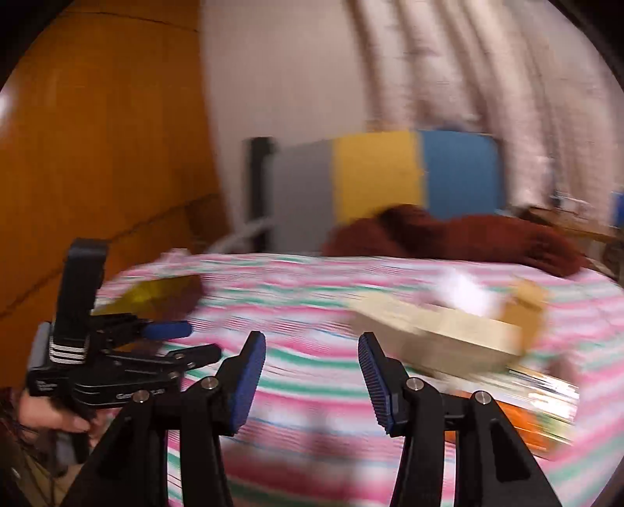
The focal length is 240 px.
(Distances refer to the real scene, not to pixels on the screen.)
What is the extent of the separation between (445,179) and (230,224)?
1419 millimetres

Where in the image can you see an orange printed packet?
(538, 413)

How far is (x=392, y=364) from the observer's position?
0.09 metres

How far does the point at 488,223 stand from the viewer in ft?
1.56

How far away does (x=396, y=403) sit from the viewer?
6.8cm

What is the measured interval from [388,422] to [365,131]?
134.7cm

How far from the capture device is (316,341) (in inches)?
12.31

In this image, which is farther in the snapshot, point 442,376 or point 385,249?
point 385,249

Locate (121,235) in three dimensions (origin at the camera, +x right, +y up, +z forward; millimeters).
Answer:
(-884, 179, 859)

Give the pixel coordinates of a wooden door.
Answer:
[98, 156]

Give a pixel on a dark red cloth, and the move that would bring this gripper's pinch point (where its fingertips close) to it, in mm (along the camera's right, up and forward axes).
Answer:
[449, 234], offset (365, 141, 426)

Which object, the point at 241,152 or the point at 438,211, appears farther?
the point at 241,152

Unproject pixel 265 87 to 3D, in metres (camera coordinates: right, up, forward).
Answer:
(-0.275, 1.144, 1.125)

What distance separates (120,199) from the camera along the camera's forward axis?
82.5cm

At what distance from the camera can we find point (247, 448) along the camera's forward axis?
181 mm

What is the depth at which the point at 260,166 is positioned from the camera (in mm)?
1231

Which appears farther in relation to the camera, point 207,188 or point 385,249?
point 207,188

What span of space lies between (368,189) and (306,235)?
1.192 feet

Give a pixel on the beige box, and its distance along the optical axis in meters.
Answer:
[441,335], 0.215 meters

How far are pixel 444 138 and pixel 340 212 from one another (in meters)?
0.60

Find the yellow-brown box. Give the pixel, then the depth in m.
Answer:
(156,296), 0.425 m

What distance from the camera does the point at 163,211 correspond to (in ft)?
3.59
